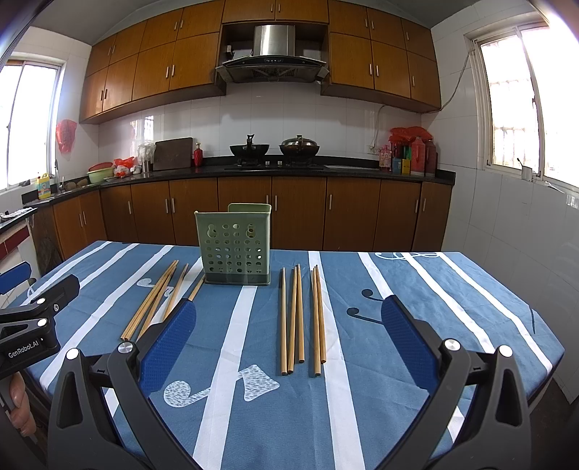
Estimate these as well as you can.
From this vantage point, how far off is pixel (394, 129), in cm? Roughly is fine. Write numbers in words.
one hundred eighty-seven centimetres
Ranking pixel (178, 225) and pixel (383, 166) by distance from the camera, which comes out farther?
pixel (383, 166)
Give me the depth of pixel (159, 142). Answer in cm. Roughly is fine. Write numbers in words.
one hundred eighty centimetres
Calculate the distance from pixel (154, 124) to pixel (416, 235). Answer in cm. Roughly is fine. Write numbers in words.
two hundred seventy-one centimetres
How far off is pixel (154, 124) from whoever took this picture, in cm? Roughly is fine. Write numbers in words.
one hundred seventy-eight centimetres
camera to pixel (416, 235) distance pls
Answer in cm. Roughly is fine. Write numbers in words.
one hundred sixty-nine centimetres
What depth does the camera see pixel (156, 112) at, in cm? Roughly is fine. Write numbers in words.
one hundred seventy-four centimetres
